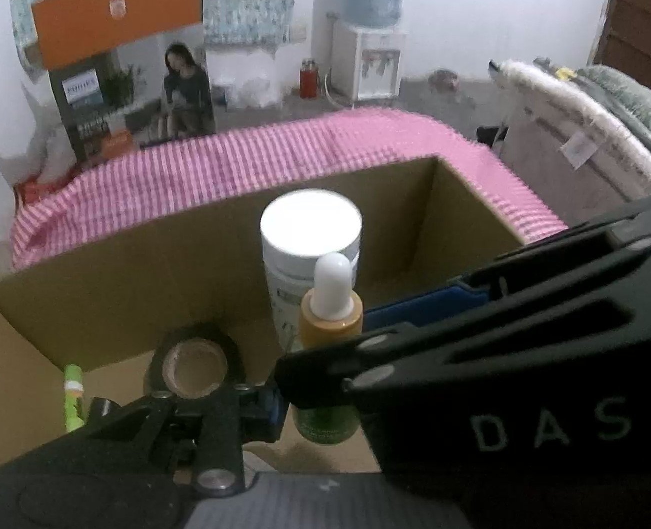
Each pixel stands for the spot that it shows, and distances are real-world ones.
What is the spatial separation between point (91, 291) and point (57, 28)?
913 millimetres

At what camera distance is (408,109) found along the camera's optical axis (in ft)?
5.342

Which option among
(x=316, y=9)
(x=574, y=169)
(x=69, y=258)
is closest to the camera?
(x=69, y=258)

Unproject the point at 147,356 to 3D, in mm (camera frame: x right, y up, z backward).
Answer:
(-136, -69, -256)

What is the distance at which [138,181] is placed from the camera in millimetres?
373

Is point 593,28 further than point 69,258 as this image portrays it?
Yes

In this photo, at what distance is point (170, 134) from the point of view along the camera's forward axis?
102.8 centimetres

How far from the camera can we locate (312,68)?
1560mm

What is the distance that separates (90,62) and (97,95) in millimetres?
102

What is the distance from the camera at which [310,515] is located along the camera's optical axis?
0.169 feet

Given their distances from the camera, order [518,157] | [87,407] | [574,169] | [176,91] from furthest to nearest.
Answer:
[176,91], [518,157], [574,169], [87,407]

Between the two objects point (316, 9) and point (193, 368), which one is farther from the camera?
point (316, 9)

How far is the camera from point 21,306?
18.1 centimetres

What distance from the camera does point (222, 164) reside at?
0.402m

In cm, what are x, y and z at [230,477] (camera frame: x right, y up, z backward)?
(-1.8, -4.0, -6.0)

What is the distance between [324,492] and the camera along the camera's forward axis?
57 mm

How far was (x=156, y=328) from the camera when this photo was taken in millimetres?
247

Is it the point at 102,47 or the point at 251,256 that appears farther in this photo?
the point at 102,47

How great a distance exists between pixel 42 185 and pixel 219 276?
1.199 meters

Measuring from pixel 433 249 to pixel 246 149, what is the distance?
0.254 m

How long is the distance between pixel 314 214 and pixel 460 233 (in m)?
0.104

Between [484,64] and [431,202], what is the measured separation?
2228mm

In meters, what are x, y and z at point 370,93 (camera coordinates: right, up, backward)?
(0.216, 0.823, -1.663)
